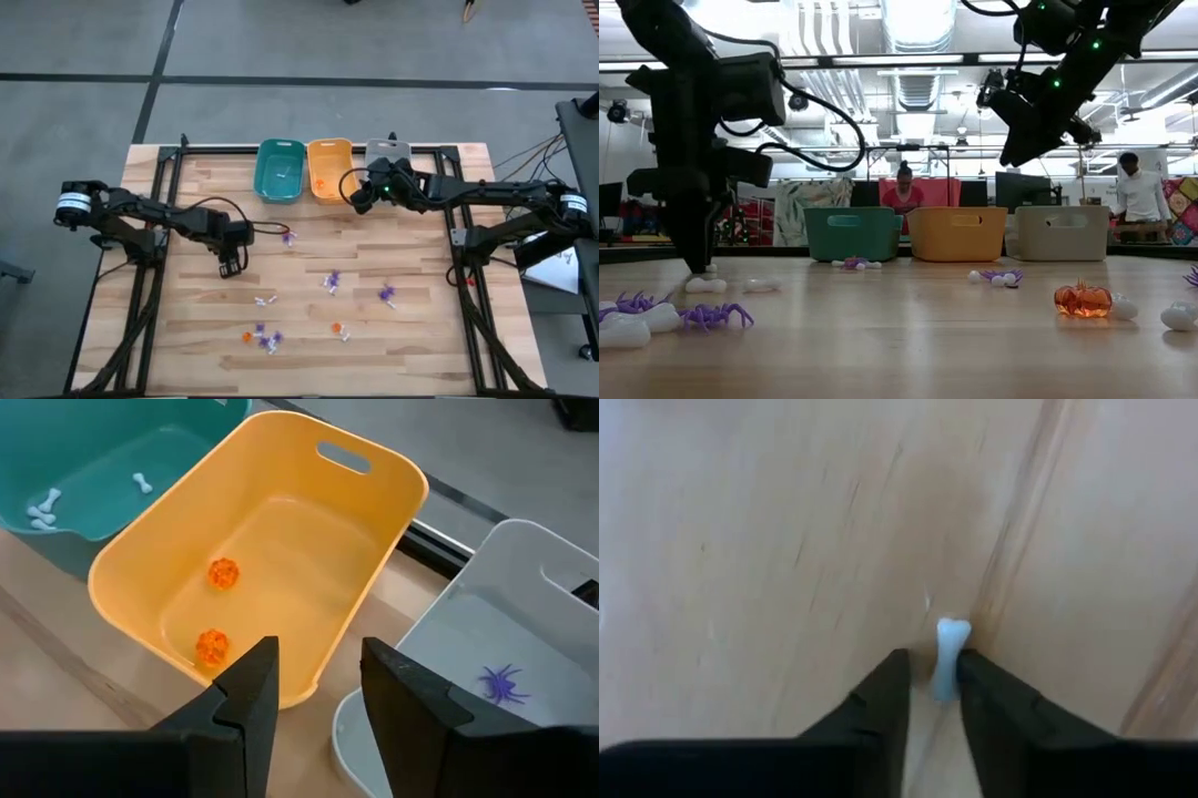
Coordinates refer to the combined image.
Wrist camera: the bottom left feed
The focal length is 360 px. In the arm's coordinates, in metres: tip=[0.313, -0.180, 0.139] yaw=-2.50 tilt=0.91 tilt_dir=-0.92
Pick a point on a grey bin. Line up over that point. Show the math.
Grey bin: at (518, 621)
Going straight down, the gripper lands at: (310, 742)
Error right in the picture ≈ 0.162 m
Error up in the picture ≈ 0.086 m
Picture right, in the arm's axes = (cos(yaw), sin(yaw)) = (cos(-2.50), sin(-2.50)) = (-0.801, -0.598)
Picture up, in the arm's axes = (-sin(yaw), cos(yaw)) = (0.598, -0.801)
Move = error right * picture right + error up * picture up = 0.162 * (-0.801, -0.598) + 0.086 * (0.598, -0.801) = (-0.078, -0.166) m
Goal = tip + move = (0.313, -0.180) + (-0.078, -0.166) = (0.235, -0.346) m
Length of the move = sqrt((-0.078)^2 + (-0.166)^2) = 0.183 m
Lined up before the move (within 0.02 m)? 0.183 >= 0.02, so no
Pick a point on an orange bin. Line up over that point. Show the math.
Orange bin: at (273, 543)
Going straight down, the gripper lands at: (310, 742)
Error right in the picture ≈ -0.028 m
Error up in the picture ≈ 0.155 m
Picture right, in the arm's axes = (cos(yaw), sin(yaw)) = (cos(-2.50), sin(-2.50)) = (-0.801, -0.598)
Picture up, in the arm's axes = (-sin(yaw), cos(yaw)) = (0.598, -0.801)
Move = error right * picture right + error up * picture up = -0.028 * (-0.801, -0.598) + 0.155 * (0.598, -0.801) = (0.115, -0.107) m
Goal = tip + move = (0.313, -0.180) + (0.115, -0.107) = (0.428, -0.287) m
Length of the move = sqrt(0.115^2 + (-0.107)^2) = 0.157 m
Lined up before the move (within 0.02 m)? 0.157 >= 0.02, so no
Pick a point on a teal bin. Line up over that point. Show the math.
Teal bin: at (86, 466)
Going straight down, the gripper lands at: (310, 742)
Error right in the picture ≈ -0.207 m
Error up in the picture ≈ 0.239 m
Picture right, in the arm's axes = (cos(yaw), sin(yaw)) = (cos(-2.50), sin(-2.50)) = (-0.801, -0.598)
Picture up, in the arm's axes = (-sin(yaw), cos(yaw)) = (0.598, -0.801)
Move = error right * picture right + error up * picture up = -0.207 * (-0.801, -0.598) + 0.239 * (0.598, -0.801) = (0.309, -0.068) m
Goal = tip + move = (0.313, -0.180) + (0.309, -0.068) = (0.622, -0.248) m
Length of the move = sqrt(0.309^2 + (-0.068)^2) = 0.316 m
Lined up before the move (within 0.02 m)? 0.316 >= 0.02, so no
